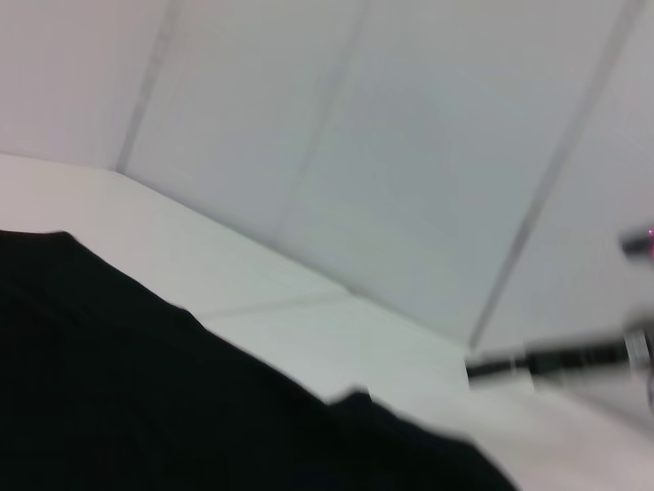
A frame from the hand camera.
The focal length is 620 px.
Would you say the point at (289, 202) lies more than 430 millimetres from where the camera is?
a: No b: Yes
b
Where along the depth axis is the point at (126, 132), counting from the camera?
a: 1157 millimetres b: 689 millimetres
a
What distance separates the point at (618, 408) from the camera?
a: 1563 millimetres b: 791 millimetres
b
distance camera the point at (547, 244)
a: 1241 millimetres b: 559 millimetres c: 375 millimetres d: 833 millimetres
d
Which one is closer up, the point at (173, 142) or the point at (262, 302)?
a: the point at (173, 142) b: the point at (262, 302)
b
At what distance from the camera does the point at (342, 387) appear?
a: 596 millimetres b: 374 millimetres
a
Tell me the distance between the point at (126, 132) and the point at (173, 142).
a: 102 millimetres b: 242 millimetres c: 66 millimetres d: 157 millimetres
a
